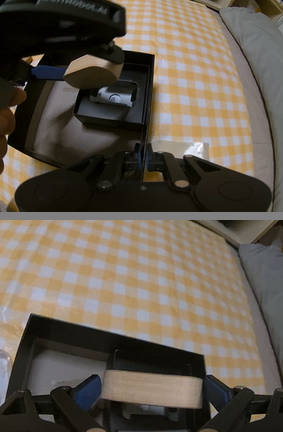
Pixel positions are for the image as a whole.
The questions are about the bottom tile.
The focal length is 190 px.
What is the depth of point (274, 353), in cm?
45.4
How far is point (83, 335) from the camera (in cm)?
18.0
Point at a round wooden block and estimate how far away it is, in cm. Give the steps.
Pixel: (152, 391)
Endpoints: (151, 405), (154, 373)
Size in the image = sqrt((154 - 151)**2 + (405 - 373)**2) = 32 px
Physical size ~ 2.4 cm
Distance = focal length * physical size / size in the image = 190 * 2.4 / 32 = 14.2 cm
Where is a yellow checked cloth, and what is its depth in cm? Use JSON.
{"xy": [127, 262], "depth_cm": 31.3}
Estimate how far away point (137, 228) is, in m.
0.363
